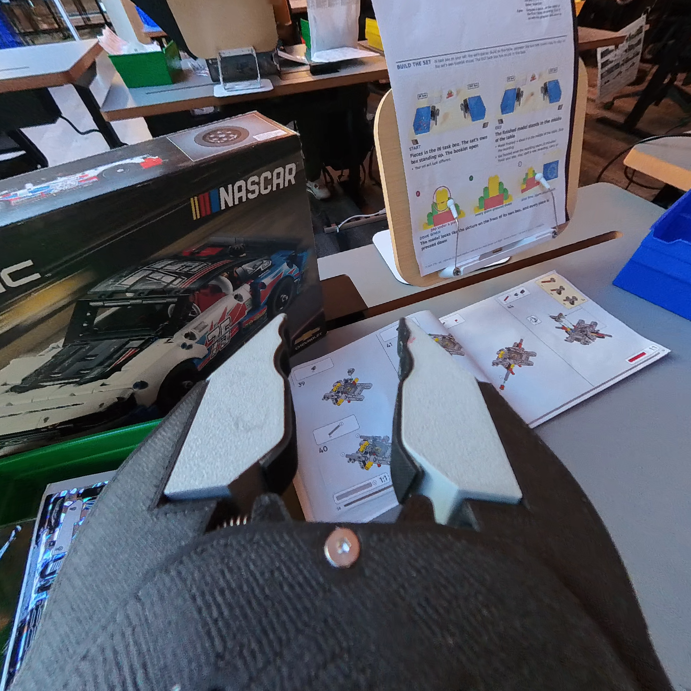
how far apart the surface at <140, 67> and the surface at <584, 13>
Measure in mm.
4985 mm.
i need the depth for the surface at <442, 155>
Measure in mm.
360 mm.
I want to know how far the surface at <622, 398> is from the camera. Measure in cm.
37 cm.
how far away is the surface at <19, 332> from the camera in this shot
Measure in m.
0.20 m.
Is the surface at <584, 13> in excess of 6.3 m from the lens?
No.
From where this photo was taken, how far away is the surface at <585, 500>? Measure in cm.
6 cm.
